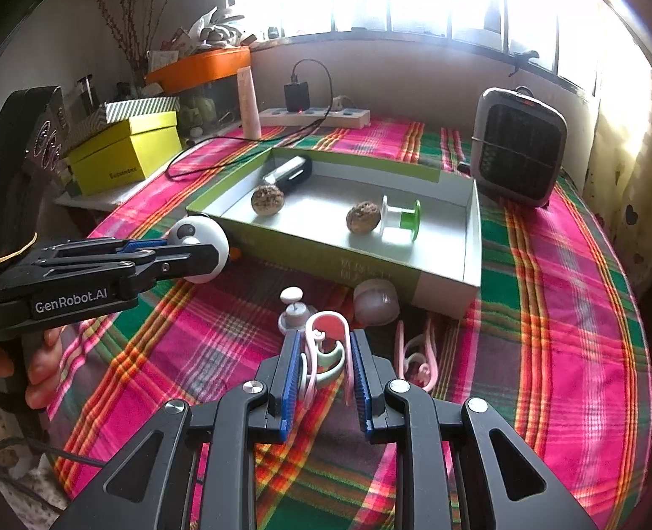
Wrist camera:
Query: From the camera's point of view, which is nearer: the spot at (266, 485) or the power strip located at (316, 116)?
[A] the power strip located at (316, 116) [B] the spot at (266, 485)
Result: B
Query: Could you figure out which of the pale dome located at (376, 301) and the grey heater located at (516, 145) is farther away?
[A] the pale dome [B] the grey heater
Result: B
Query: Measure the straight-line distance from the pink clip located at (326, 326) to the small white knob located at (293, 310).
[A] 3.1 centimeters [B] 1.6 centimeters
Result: A
